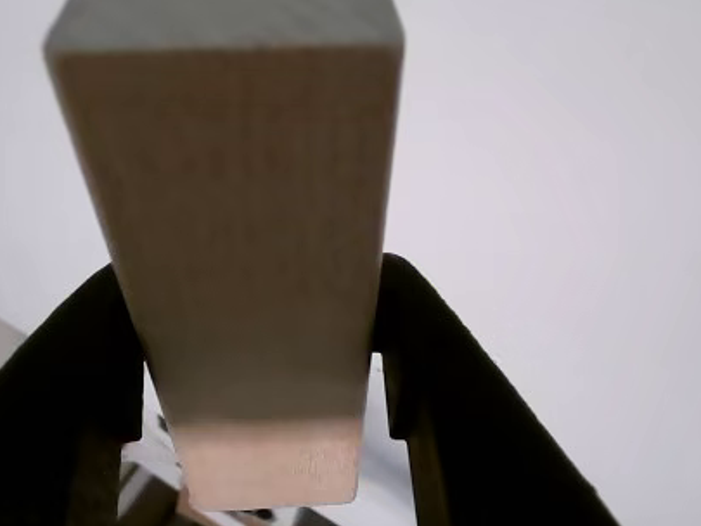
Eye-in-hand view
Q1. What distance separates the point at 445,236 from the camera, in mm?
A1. The depth is 318 mm.

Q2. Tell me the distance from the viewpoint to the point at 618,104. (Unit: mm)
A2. It's 251 mm away.

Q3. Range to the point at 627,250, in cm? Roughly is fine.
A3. I'd estimate 28 cm.

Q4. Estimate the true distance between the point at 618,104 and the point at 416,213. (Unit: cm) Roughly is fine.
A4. Looks like 9 cm.

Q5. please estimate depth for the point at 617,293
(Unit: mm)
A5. Estimated at 291 mm.

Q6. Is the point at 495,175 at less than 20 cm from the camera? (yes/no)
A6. no

